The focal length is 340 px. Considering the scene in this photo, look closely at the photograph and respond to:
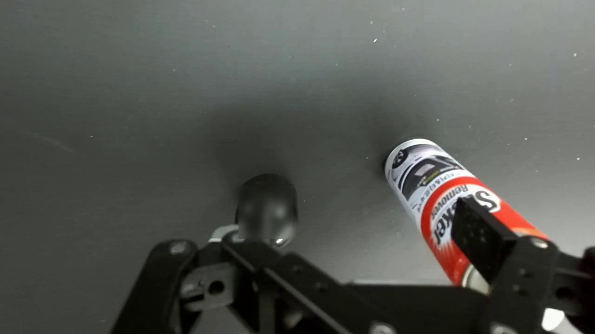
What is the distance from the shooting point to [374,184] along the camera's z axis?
310 mm

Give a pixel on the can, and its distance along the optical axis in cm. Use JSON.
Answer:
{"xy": [432, 195], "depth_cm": 21.8}

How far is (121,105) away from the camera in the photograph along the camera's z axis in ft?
0.89

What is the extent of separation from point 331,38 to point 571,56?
0.19 m

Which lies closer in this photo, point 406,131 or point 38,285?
point 406,131

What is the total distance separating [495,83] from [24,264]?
1.504 ft

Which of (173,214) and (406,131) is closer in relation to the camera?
(406,131)

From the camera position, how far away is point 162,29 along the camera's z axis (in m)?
0.25

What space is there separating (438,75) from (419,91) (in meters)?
0.02

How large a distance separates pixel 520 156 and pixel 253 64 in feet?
0.81

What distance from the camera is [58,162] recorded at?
0.29 metres

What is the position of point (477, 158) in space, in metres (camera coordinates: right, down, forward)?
(0.157, -0.009, 0.302)

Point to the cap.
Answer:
(270, 204)

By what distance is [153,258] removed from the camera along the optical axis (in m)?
0.10

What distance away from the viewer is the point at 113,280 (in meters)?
0.34

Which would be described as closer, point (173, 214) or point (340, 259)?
point (173, 214)

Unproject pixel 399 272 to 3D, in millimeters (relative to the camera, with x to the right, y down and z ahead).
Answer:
(103, 107, 352)

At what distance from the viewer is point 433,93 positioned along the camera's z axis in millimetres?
277

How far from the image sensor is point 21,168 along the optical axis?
292mm
